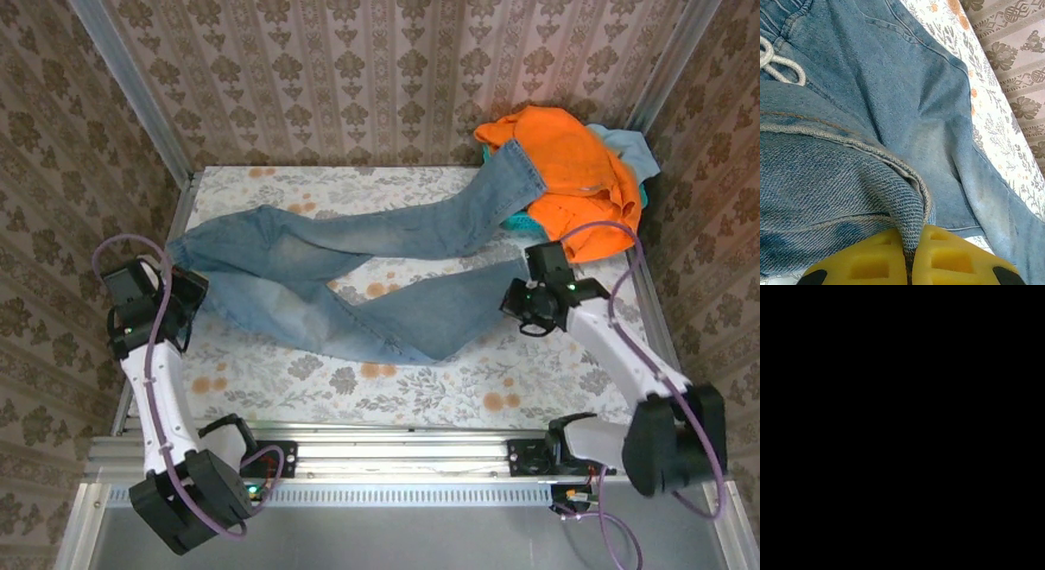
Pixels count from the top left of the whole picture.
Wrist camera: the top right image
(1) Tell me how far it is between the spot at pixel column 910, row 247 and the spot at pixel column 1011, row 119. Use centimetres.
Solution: About 58.2 cm.
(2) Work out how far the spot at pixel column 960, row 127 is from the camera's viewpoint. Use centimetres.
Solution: I'd say 38.5 cm.
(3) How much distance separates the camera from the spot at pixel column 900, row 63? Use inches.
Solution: The depth is 13.0 in.
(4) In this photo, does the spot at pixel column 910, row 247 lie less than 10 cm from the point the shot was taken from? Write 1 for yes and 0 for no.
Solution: 1
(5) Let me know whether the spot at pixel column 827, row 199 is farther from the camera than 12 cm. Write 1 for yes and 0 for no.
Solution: 0
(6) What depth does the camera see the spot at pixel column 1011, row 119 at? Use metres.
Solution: 0.591 m from the camera.
